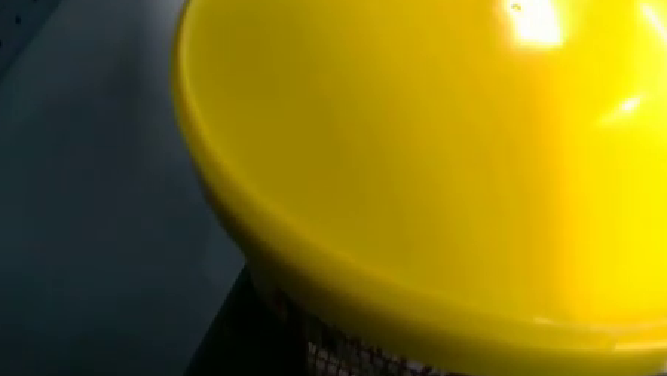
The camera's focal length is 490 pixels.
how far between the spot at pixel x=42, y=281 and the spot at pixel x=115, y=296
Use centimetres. 3.6 cm
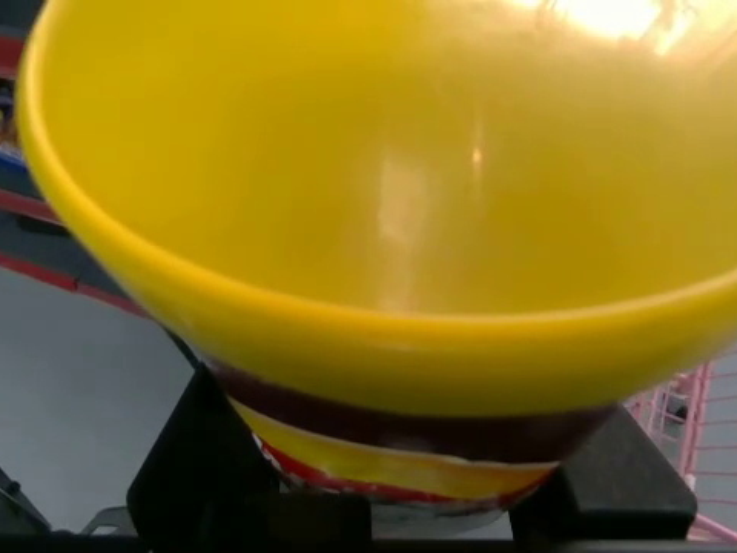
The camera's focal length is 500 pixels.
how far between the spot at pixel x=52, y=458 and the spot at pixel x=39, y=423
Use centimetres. 10.5 cm
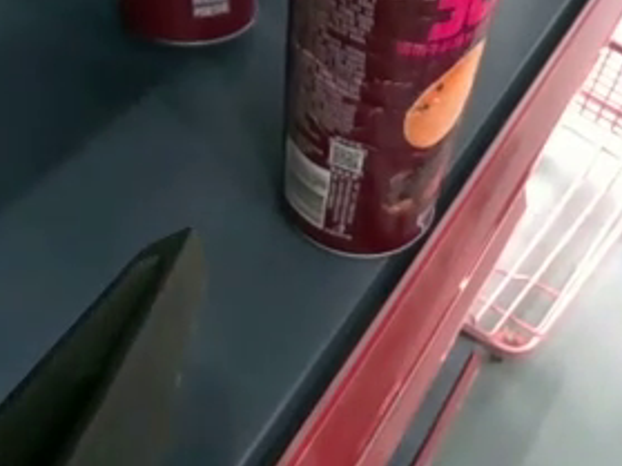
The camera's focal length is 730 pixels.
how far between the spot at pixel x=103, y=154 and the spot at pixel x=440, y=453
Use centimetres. 100.6 cm
